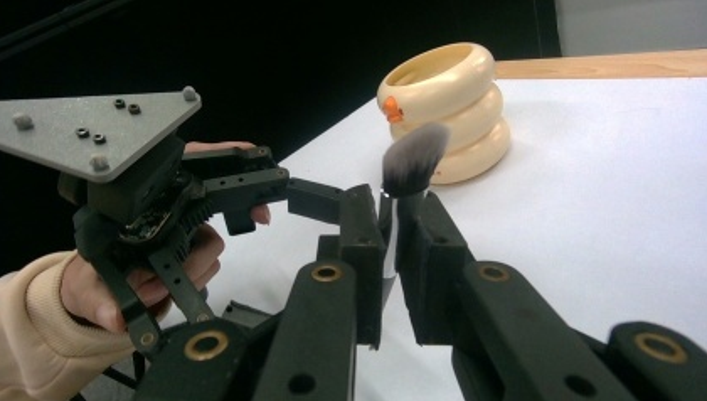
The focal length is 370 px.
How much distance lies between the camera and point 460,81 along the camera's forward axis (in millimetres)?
278

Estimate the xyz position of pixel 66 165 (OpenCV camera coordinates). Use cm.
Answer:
(-10.4, -1.3, 13.2)

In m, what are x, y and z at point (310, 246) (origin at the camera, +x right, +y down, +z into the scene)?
(-0.041, 0.044, 0.350)

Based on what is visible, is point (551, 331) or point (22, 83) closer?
point (551, 331)

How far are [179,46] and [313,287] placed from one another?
1186 millimetres

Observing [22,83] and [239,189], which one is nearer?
[239,189]

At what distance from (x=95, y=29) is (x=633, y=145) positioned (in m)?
1.164

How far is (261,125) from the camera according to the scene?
4.084 feet

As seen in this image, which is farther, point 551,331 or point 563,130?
point 563,130

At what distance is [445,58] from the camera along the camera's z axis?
34.2 cm

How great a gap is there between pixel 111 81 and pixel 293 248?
3.096 ft

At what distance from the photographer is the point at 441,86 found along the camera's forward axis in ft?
0.916

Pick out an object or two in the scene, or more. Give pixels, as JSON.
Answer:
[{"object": "makeup brush", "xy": [413, 171]}]

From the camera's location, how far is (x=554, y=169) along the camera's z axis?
29.0cm

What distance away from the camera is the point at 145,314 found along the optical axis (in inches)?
6.11

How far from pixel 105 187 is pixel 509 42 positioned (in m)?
1.516

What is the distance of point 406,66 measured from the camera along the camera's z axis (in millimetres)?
354

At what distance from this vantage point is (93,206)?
15.8cm
